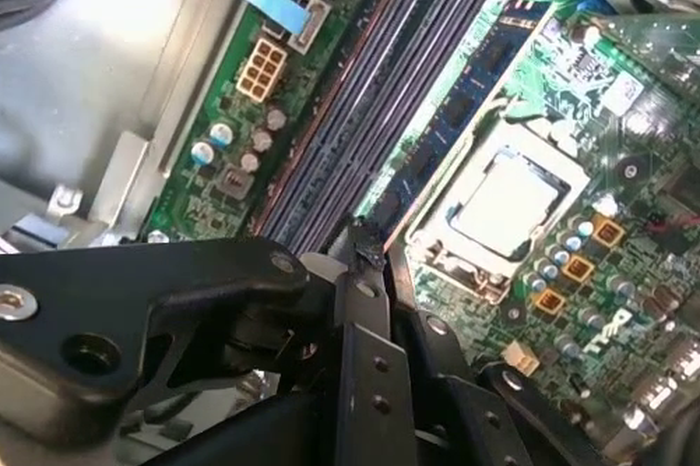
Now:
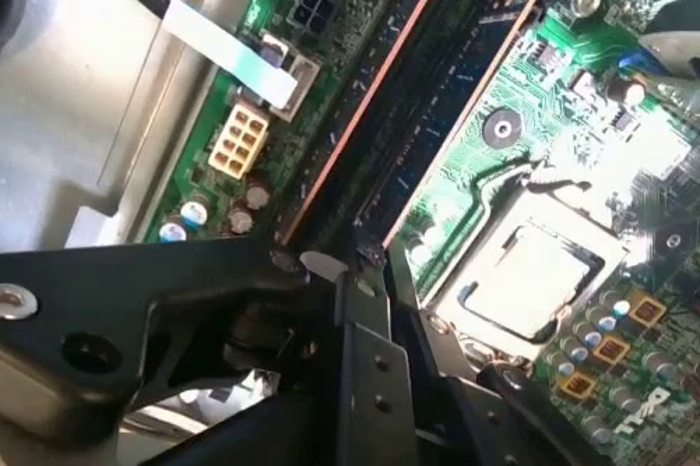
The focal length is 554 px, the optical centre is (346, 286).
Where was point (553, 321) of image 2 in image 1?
[528, 241]
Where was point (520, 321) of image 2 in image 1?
[499, 241]
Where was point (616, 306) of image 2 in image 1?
[581, 227]
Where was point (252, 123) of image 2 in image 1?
[273, 54]
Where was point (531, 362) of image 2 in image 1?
[509, 279]
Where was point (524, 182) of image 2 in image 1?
[501, 114]
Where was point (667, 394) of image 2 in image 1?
[629, 315]
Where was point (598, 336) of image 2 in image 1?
[566, 255]
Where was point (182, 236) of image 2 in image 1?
[209, 159]
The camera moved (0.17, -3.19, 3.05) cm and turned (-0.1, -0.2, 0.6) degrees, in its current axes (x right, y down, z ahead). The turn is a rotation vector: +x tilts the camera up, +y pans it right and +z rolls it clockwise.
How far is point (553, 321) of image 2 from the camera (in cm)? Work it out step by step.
Match in image 1: (528, 241)
Lens distortion: small
Without the rotation = (528, 241) rotated by (0.1, 0.2, -0.6) degrees = (530, 238)
Disparity in y = 238 - 321 = -83 px
Pixels from centre = 238 - 286 = -48 px
Depth = (focal length * move down - pixels from centre * move ahead) / disparity = (554 * (-3.19) - (-48) * 3.05) / (-83) = (-1767.26 - (-146.4)) / (-83) = -1620.86 / (-83) = 19.5 cm
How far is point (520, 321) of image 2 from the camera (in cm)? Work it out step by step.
Match in image 1: (499, 241)
Lens distortion: small
Without the rotation = (499, 241) rotated by (0.1, 0.2, -0.6) degrees = (501, 238)
Disparity in y = 238 - 321 = -83 px
Pixels from centre = 238 - 286 = -48 px
Depth = (focal length * move down - pixels from centre * move ahead) / disparity = (554 * (-3.19) - (-48) * 3.05) / (-83) = (-1767.26 - (-146.4)) / (-83) = -1620.86 / (-83) = 19.5 cm
